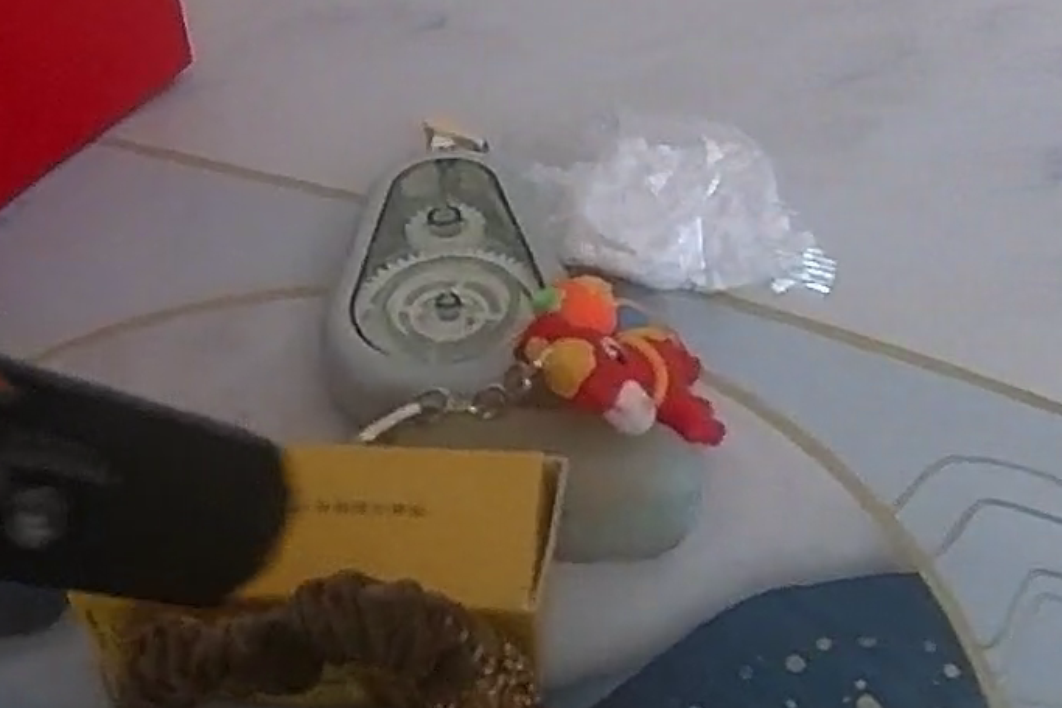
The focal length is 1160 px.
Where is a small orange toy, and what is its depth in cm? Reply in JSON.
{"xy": [632, 377], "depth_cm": 19.1}
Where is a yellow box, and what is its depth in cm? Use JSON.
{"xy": [468, 525], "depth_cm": 16.5}
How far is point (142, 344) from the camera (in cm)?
24.5
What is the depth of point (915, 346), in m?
0.23
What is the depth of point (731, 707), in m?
0.18
